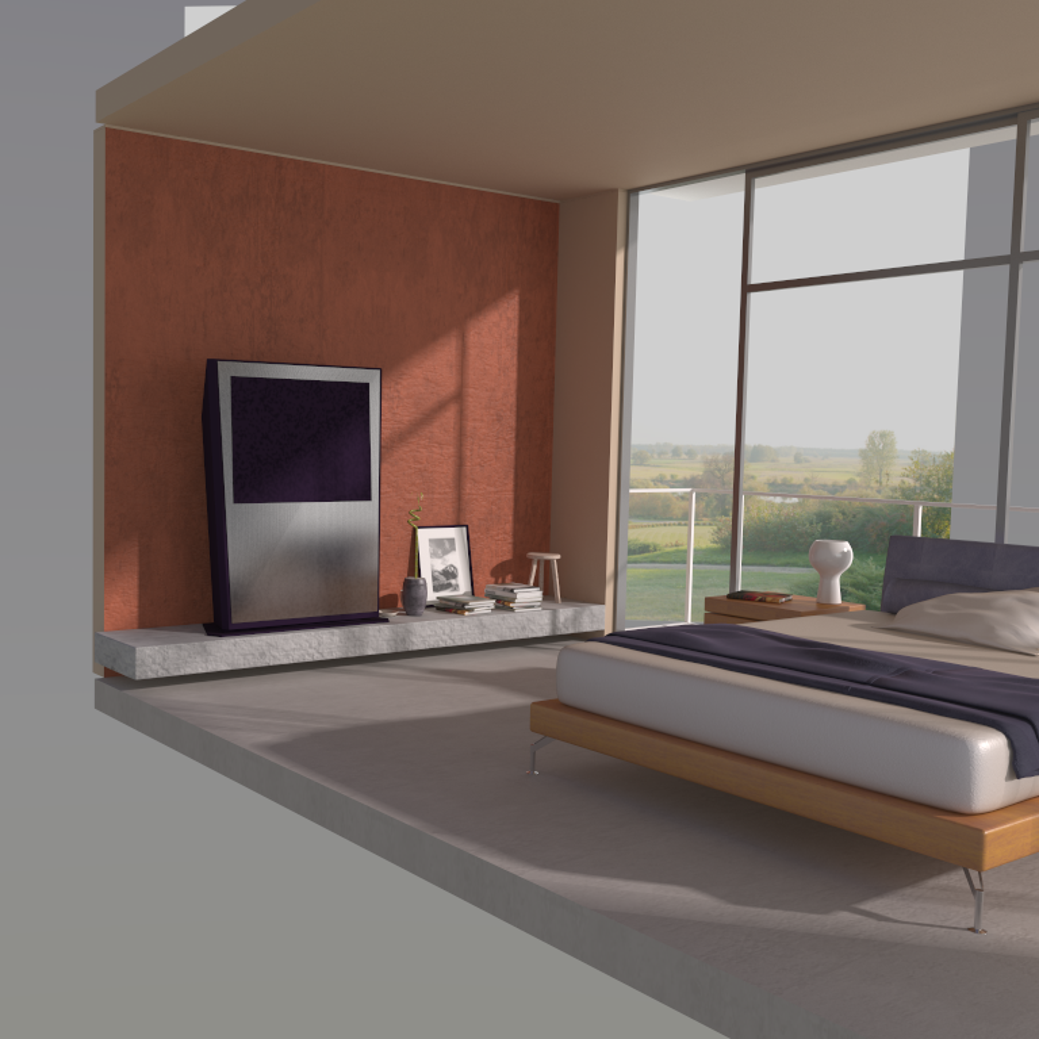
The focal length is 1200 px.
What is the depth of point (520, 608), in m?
8.226
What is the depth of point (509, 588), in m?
8.219
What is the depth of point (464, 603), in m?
8.014
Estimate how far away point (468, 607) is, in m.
8.029
